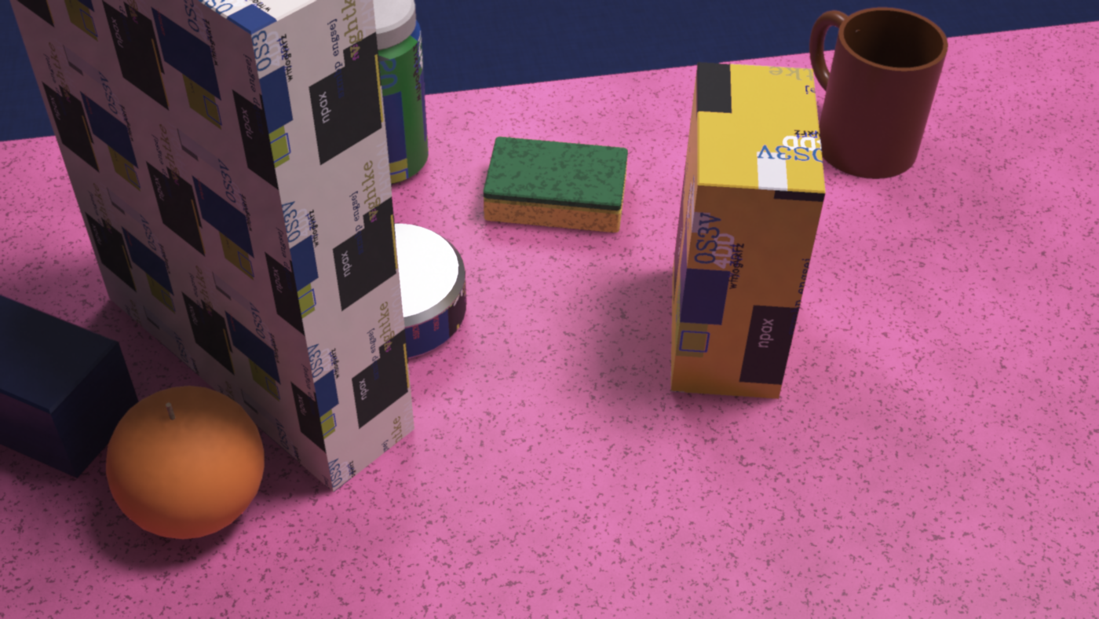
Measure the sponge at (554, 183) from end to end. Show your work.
True span: about 8.7 cm
Edges: (486, 177), (624, 190)
Span in pixels = sqrt((624 - 486)^2 + (190 - 177)^2) = 139 px
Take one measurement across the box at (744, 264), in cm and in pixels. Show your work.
True span: about 18.2 cm
Edges: (729, 395), (768, 66)
Span in pixels = sqrt((768 - 729)^2 + (395 - 66)^2) = 331 px
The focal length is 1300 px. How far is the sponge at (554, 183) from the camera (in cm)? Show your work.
Depth = focal length * true span / span in pixels = 1300 * 8.7 / 139 = 81.4 cm
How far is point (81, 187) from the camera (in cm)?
70.3
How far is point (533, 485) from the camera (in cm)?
69.1
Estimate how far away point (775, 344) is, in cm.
70.0
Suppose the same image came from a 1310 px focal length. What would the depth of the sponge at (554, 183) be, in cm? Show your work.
Depth = focal length * true span / span in pixels = 1310 * 8.7 / 139 = 82.0 cm
